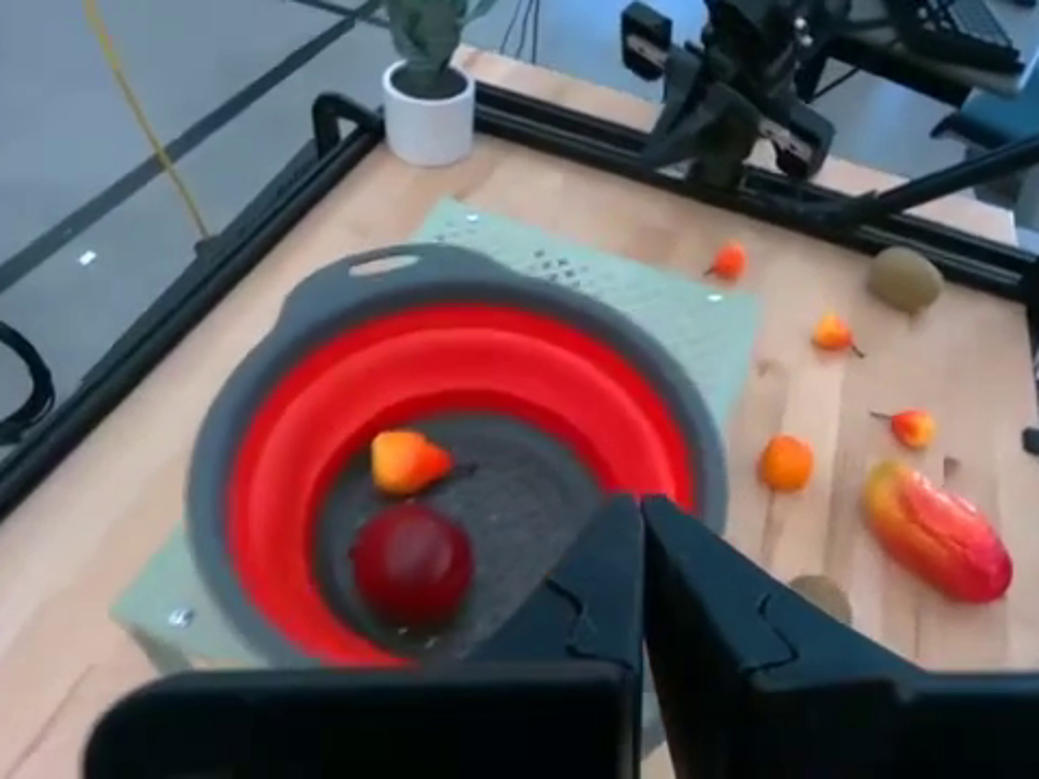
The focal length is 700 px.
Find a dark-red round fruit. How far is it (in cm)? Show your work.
Location: (412, 550)
Endpoints: (358, 539), (465, 592)
Size in pixels = sqrt((465 - 358)^2 + (592 - 539)^2) = 119 px
Physical size ≈ 4.8 cm
Depth = focal length * physical size / size in pixels = 700 * 4.8 / 119 = 28.2 cm
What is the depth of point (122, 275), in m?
1.747
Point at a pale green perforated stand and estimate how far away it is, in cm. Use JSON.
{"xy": [700, 317], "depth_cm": 44.8}
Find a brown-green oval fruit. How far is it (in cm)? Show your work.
Location: (905, 280)
Endpoints: (876, 260), (935, 300)
Size in pixels = sqrt((935 - 876)^2 + (300 - 260)^2) = 71 px
Physical size ≈ 7.0 cm
Depth = focal length * physical size / size in pixels = 700 * 7.0 / 71 = 69.0 cm
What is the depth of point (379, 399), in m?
0.335
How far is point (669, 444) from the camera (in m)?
0.305
